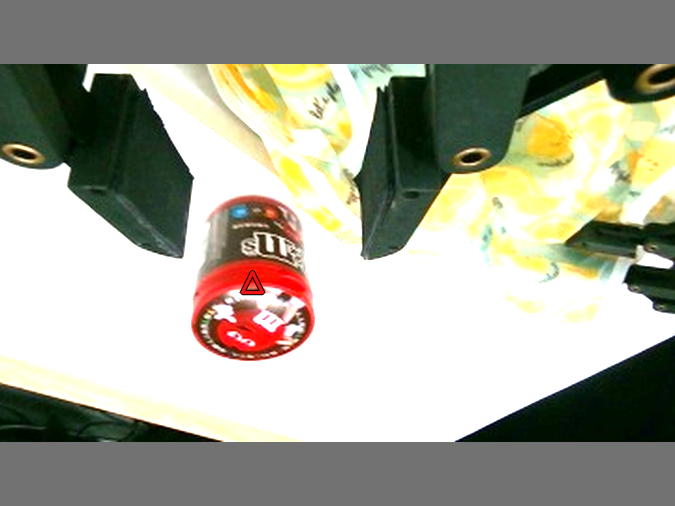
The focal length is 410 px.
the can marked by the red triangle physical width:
5.6 cm
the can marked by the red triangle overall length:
9.2 cm
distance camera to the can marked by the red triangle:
19.1 cm
